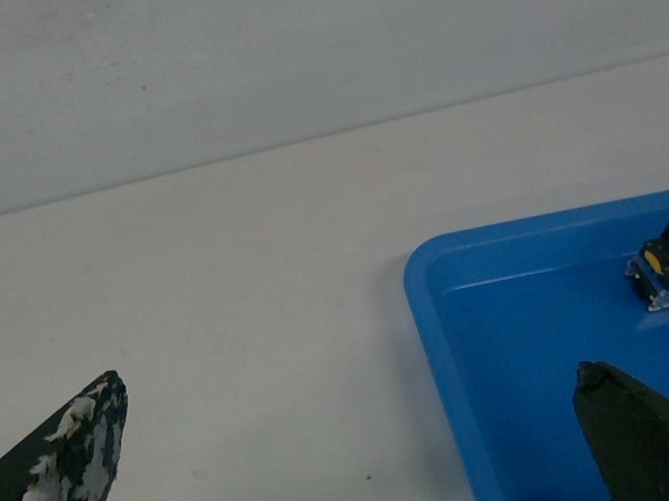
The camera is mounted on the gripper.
Pixel 7,264 lies at roughly 39.8 cm from the camera.
Looking at pixel 472,416 and pixel 297,170, the one further back is pixel 297,170.
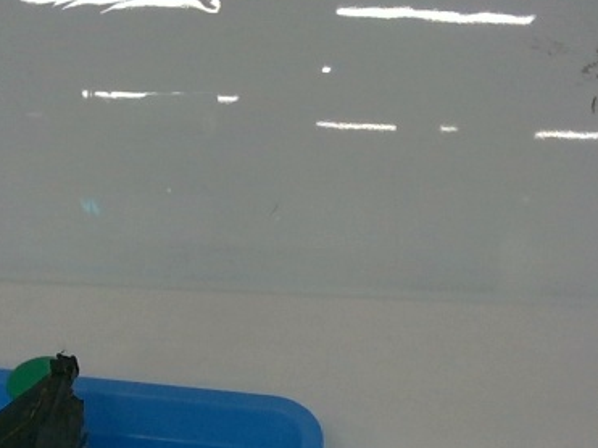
Pixel 213,219 lies at roughly 60.3 cm from the camera.
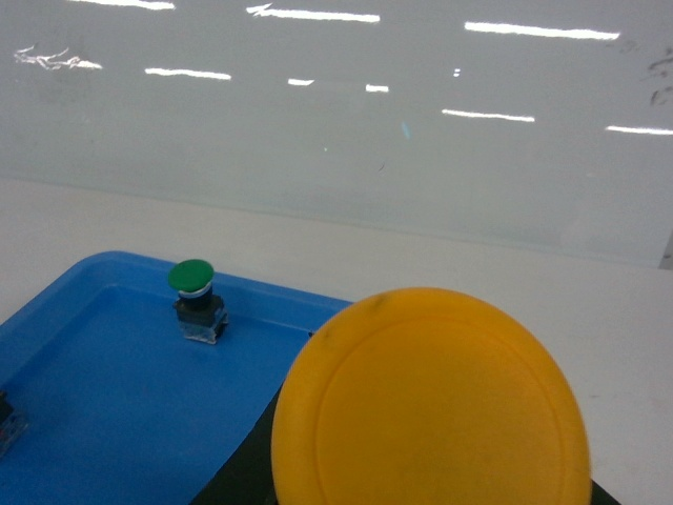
Pixel 330,63 lies at roughly 49.7 cm from the camera.
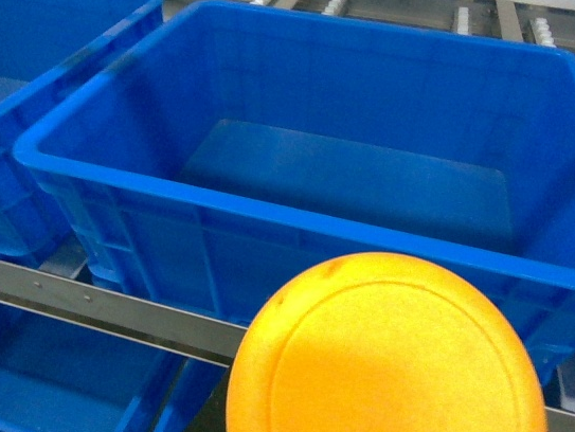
Pixel 359,215 lies at roughly 48.7 cm from the camera.
